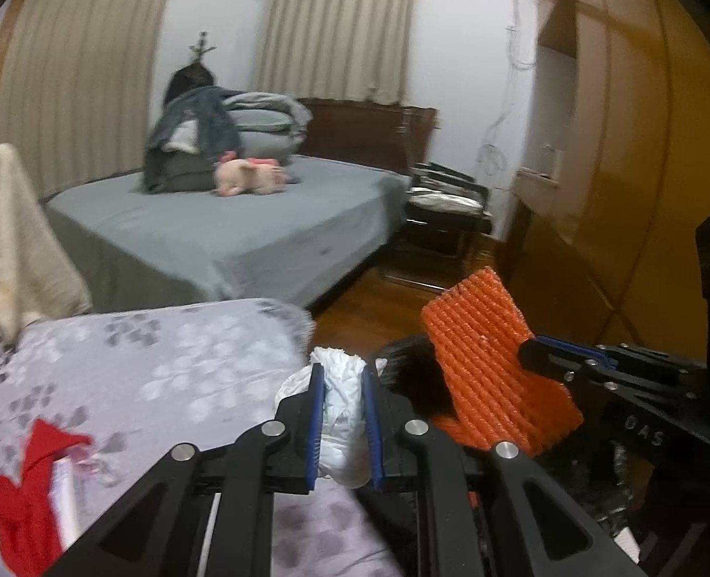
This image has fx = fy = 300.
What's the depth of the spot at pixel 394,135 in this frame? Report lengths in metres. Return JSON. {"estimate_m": 2.12}
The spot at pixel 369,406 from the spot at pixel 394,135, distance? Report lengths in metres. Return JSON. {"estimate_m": 2.40}
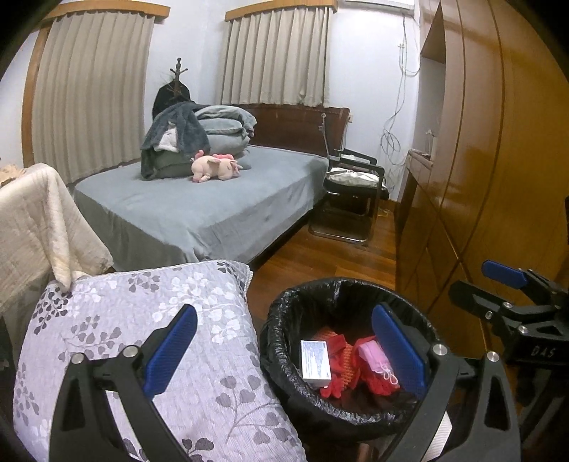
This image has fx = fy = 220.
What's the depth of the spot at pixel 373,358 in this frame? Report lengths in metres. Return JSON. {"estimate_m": 0.36}
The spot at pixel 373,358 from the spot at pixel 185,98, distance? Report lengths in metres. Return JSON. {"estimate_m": 3.16}
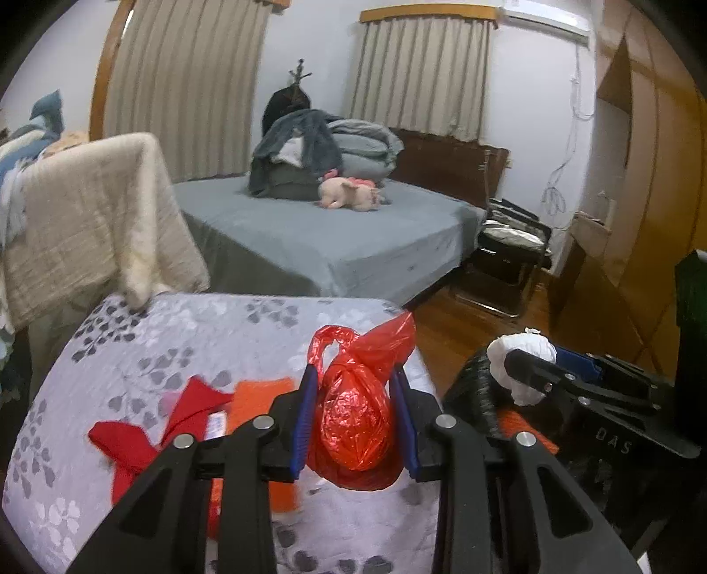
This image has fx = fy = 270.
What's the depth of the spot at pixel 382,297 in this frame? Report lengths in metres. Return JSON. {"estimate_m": 0.98}
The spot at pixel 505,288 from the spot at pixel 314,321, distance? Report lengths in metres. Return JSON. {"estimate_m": 1.84}
